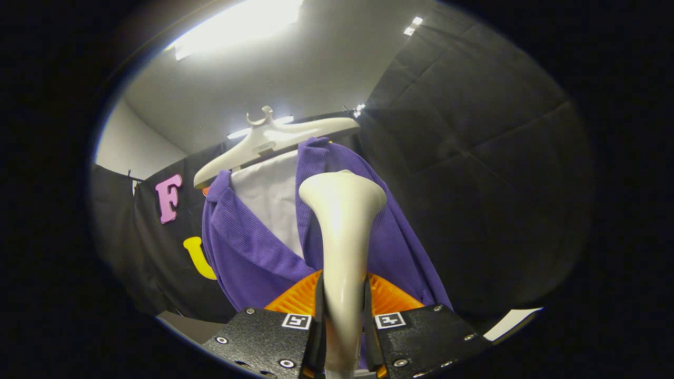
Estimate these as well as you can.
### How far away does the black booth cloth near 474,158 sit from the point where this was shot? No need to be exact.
44 centimeters

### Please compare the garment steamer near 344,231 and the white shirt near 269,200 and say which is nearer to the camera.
the garment steamer

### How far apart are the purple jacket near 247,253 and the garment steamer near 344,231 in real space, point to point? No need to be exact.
16 centimeters

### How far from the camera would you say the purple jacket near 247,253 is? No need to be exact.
20 centimeters

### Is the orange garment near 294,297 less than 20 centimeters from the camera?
yep

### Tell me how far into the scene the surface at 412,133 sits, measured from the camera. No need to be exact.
72 centimeters

